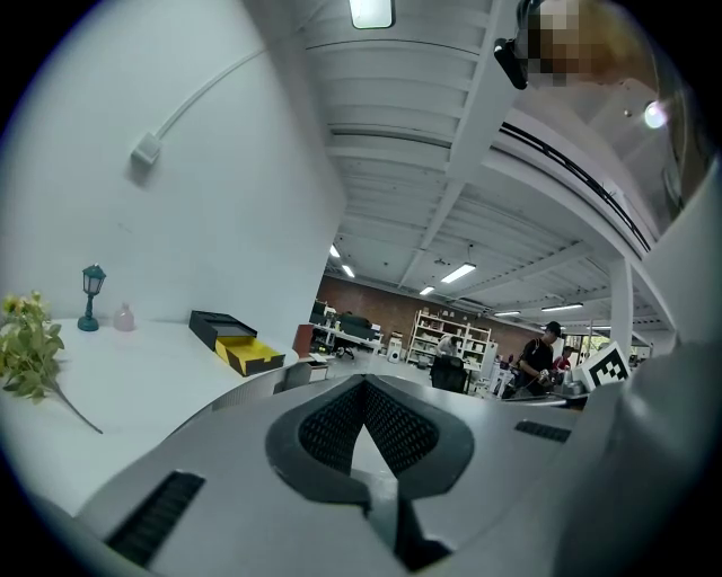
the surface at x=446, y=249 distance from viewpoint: 9.8 feet
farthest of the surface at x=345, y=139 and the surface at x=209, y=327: the surface at x=345, y=139
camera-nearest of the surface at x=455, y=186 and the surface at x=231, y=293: the surface at x=231, y=293
